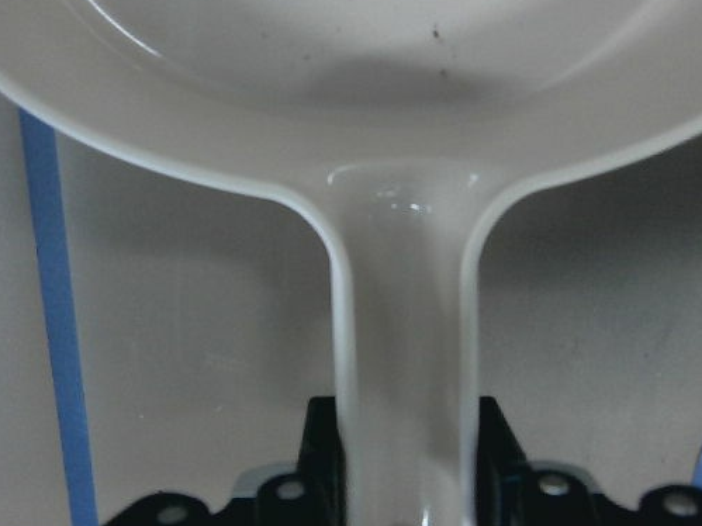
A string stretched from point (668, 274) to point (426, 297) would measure 11 cm.
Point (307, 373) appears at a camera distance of 23 cm.
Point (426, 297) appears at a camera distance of 15 cm.
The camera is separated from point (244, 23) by 18 cm.
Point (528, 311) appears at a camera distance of 22 cm.
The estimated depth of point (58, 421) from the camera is 23 cm.
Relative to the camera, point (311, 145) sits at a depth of 18 cm.
